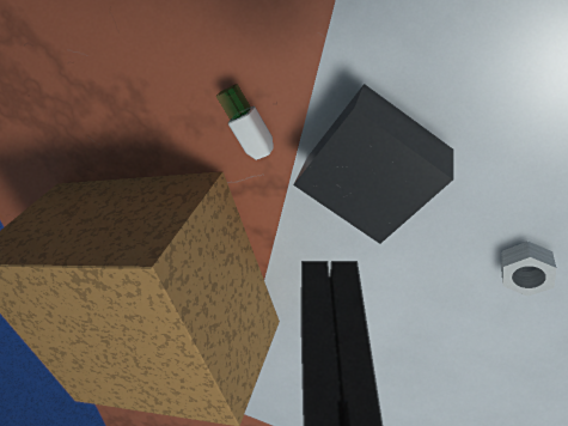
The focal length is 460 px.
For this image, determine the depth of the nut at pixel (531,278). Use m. ~0.258 m.
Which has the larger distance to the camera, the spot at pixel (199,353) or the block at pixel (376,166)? The spot at pixel (199,353).
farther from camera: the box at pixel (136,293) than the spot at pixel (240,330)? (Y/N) N.
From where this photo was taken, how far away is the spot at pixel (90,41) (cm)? ~25.7 cm.
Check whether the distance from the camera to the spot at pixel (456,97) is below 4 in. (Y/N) N.
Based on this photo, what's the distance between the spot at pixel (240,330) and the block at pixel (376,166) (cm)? ~14.7 cm.
